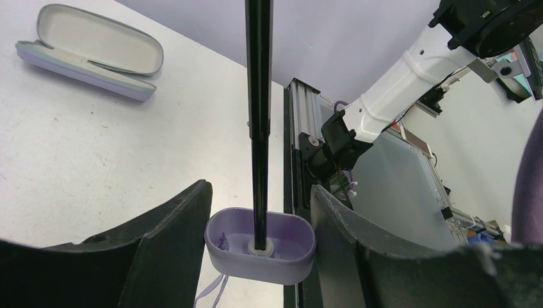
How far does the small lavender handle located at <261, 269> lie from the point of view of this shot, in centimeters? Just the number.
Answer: 11.5
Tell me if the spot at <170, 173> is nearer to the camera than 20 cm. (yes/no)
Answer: No.
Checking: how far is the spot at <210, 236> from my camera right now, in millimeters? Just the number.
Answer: 127
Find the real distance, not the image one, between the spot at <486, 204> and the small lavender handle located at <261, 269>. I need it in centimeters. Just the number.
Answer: 260.4
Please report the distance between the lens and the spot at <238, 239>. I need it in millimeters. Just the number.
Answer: 137
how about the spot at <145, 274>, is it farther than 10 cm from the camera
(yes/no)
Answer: No.
